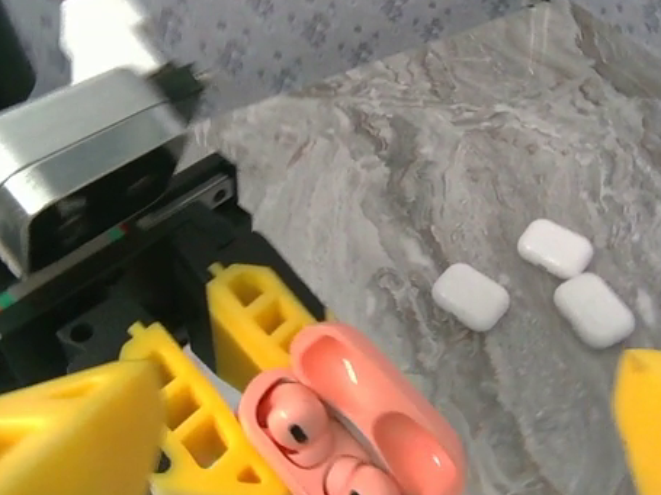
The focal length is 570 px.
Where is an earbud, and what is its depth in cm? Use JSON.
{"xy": [295, 420], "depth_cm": 14.6}
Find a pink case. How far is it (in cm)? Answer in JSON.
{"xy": [337, 362], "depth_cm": 15.8}
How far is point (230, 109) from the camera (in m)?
0.765
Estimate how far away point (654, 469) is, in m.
0.082
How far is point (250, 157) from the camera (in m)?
0.628
